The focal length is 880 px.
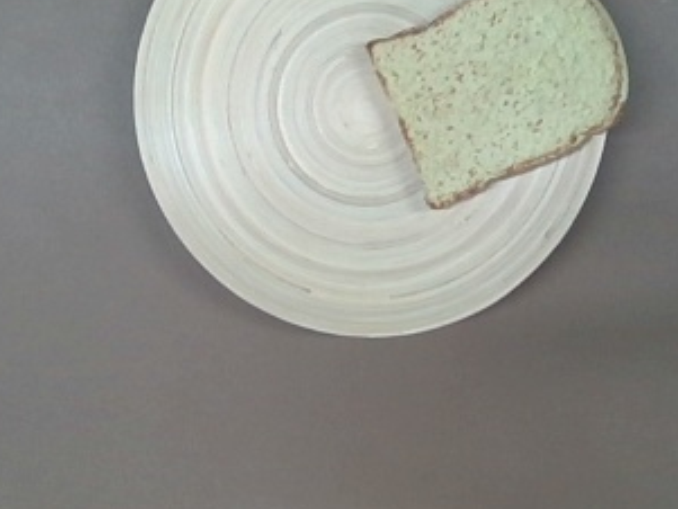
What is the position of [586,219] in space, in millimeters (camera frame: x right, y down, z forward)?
(170, -24, 600)

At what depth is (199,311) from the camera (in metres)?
0.626

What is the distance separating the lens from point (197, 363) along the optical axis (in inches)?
24.83

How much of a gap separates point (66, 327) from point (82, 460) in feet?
0.332

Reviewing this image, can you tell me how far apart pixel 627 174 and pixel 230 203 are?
0.269m

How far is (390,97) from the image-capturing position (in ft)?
1.858

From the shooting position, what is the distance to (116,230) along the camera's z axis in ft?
2.036

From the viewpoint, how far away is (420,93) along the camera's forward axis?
22.04 inches

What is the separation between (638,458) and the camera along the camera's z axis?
0.619 meters

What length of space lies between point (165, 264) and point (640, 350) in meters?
0.340

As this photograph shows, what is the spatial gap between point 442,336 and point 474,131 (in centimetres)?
15.1

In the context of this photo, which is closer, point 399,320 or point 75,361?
point 399,320

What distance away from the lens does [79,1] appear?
1.960ft

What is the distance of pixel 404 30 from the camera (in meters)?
0.574

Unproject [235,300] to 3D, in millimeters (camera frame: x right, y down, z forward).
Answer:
(-74, 33, 624)

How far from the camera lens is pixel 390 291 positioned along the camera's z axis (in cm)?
58.4

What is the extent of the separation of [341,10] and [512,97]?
5.02 inches

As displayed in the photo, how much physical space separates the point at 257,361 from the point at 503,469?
19.3cm

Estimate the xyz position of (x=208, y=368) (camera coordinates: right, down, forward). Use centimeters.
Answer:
(-9.4, 8.2, 63.1)

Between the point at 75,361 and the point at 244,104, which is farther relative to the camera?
the point at 75,361
